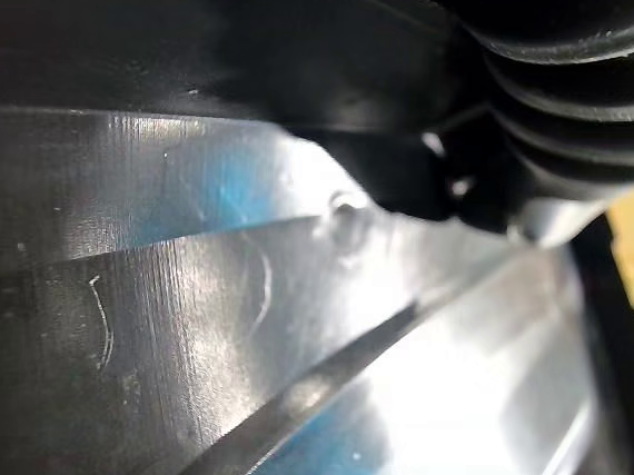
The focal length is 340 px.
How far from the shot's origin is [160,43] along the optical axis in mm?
75

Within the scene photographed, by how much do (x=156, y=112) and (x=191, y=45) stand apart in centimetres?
2.4

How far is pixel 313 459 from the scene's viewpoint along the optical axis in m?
0.101

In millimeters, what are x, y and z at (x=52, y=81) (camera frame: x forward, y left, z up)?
(74, 56, 33)

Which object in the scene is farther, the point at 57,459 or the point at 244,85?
the point at 244,85

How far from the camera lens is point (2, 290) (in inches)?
2.50

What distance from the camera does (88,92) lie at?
82 mm

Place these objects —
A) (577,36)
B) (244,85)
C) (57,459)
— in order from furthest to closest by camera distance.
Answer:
(244,85), (57,459), (577,36)

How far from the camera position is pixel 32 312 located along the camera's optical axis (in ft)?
0.217

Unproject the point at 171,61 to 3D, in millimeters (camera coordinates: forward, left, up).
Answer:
(82, 34, 41)

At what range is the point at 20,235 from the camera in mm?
71

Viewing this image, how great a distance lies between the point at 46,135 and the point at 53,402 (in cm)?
5.8

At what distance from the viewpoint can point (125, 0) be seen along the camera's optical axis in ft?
0.201

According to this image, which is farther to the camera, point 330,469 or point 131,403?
point 330,469

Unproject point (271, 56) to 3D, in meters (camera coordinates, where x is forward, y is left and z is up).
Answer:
(0.091, 0.012, 0.048)

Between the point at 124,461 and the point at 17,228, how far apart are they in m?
0.054

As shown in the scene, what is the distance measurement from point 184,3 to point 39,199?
0.172 ft

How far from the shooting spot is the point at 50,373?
2.56 inches

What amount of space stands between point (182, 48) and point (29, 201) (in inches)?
1.87

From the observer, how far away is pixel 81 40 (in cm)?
6.5

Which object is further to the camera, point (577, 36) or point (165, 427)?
point (165, 427)

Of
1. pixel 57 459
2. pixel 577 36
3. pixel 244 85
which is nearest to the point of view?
pixel 577 36

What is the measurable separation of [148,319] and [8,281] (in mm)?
25
